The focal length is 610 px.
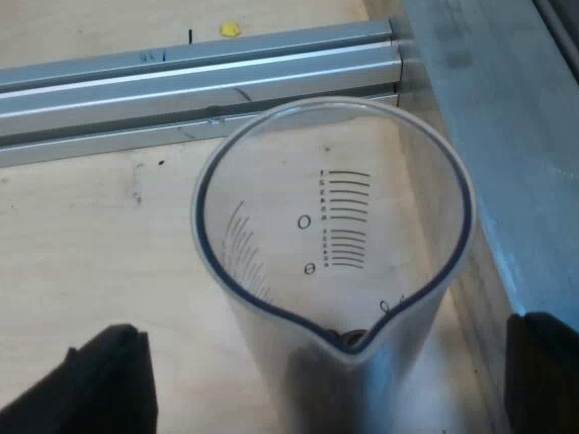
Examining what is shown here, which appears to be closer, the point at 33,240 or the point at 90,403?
the point at 90,403

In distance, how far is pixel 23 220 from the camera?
0.260m

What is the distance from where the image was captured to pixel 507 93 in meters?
0.214

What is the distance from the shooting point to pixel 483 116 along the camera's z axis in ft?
0.684

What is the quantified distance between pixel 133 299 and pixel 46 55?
0.513ft

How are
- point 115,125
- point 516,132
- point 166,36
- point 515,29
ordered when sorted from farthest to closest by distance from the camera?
point 166,36
point 115,125
point 515,29
point 516,132

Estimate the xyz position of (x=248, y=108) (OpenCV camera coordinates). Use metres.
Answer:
(-0.018, -0.047, 0.271)

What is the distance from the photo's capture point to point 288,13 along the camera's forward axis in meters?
0.328

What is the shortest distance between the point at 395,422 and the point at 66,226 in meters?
0.152

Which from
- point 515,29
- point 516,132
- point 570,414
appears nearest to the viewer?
point 570,414

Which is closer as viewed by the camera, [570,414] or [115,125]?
[570,414]

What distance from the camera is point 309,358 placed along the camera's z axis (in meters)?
0.112

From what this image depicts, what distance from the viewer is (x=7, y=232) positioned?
0.257m

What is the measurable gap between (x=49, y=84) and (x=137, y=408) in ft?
0.628

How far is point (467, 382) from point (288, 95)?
137mm

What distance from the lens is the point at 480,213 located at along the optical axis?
187 millimetres

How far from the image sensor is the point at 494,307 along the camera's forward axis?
182mm

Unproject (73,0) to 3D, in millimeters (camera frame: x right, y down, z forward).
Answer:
(-118, -118, 346)

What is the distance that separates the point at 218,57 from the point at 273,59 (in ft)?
0.078

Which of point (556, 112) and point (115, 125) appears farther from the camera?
point (115, 125)

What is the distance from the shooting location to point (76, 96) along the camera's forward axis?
25.7 cm

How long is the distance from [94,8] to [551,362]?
1.034ft

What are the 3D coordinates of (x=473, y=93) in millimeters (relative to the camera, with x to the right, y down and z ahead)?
(64, -43, 215)
